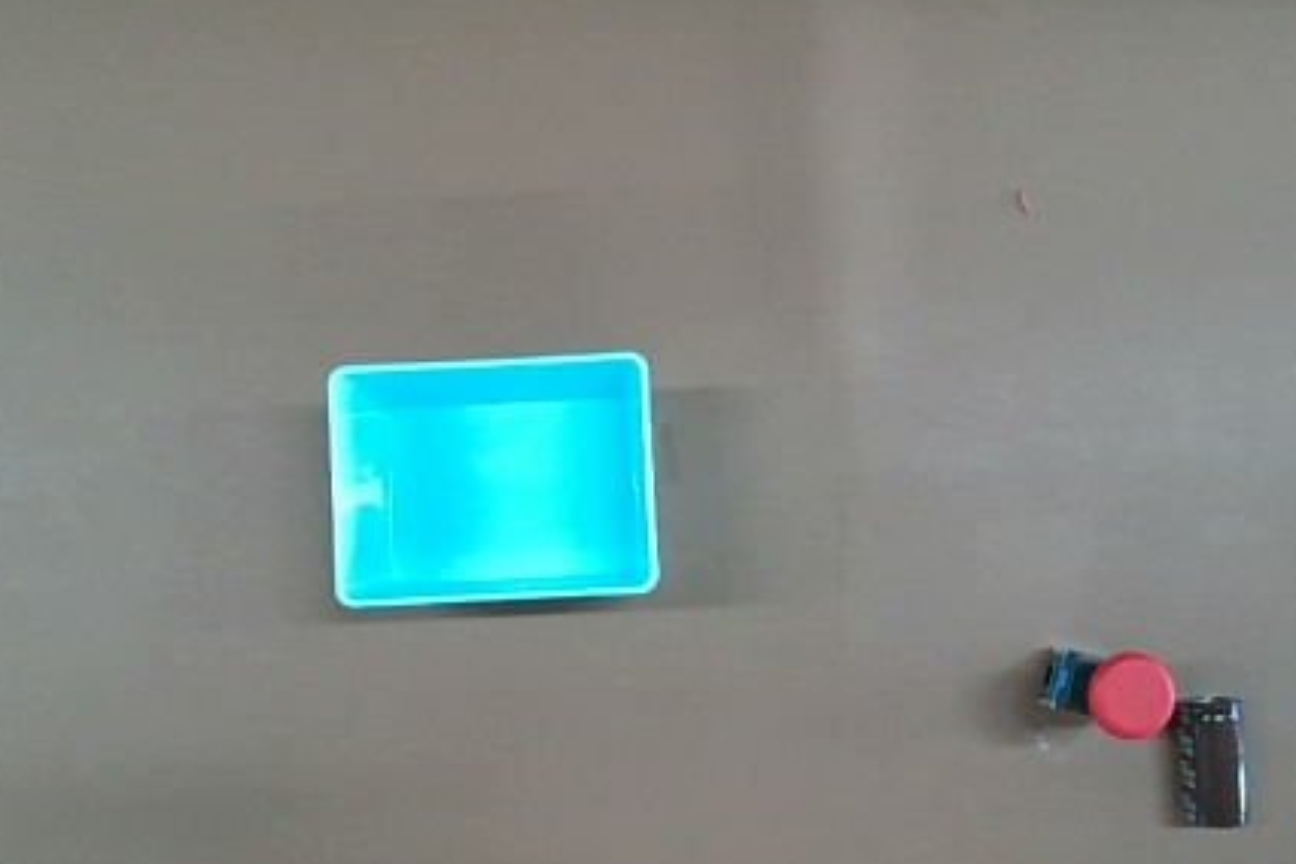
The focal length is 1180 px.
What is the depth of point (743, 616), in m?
0.592
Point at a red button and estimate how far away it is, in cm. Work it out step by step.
Pixel: (1130, 695)
Edge pixels: (1090, 695), (1175, 695)
Size in pixels = 1175 − 1090 = 85 px
Physical size ≈ 3.7 cm
Depth = focal length × physical size / size in pixels = 1180 × 3.7 / 85 = 51.4 cm
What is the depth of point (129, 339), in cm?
59.6
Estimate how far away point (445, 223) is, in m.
0.599
